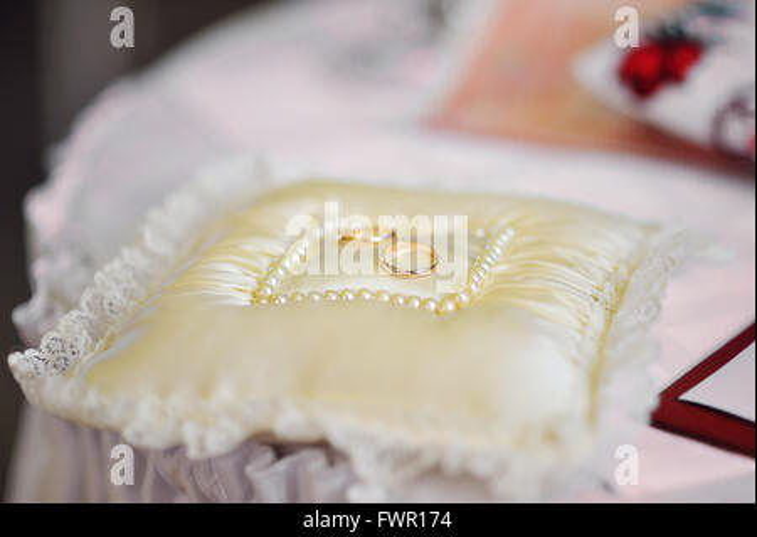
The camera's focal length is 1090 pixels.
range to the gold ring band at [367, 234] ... 39.6 cm.
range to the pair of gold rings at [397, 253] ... 37.8 cm.
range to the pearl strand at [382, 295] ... 35.8 cm.
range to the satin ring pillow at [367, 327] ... 34.1 cm.
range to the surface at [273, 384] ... 33.3 cm.
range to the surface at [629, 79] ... 52.5 cm.
